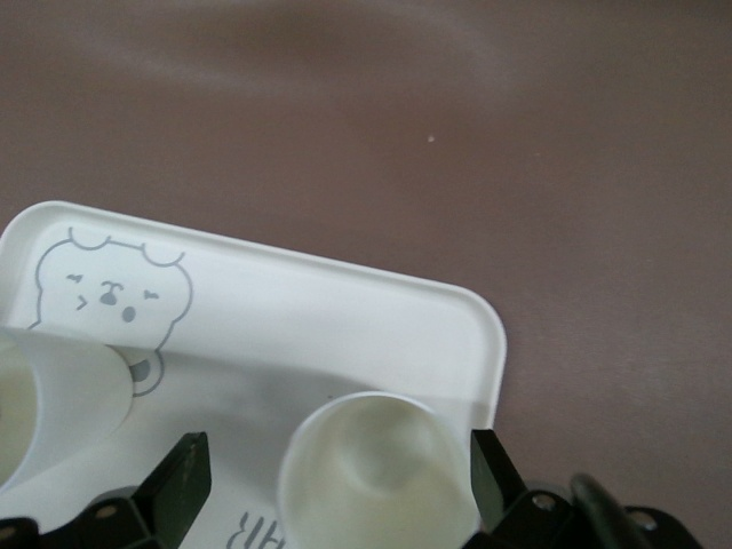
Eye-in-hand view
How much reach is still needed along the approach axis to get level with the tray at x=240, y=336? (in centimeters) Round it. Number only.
10
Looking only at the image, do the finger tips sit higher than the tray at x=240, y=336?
no
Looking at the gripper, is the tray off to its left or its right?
left
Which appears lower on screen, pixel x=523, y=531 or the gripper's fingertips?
pixel x=523, y=531
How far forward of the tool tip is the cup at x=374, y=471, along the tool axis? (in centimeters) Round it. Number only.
7
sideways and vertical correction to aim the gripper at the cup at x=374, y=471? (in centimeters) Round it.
right: 1, down: 6
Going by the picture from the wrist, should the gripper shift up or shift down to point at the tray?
up
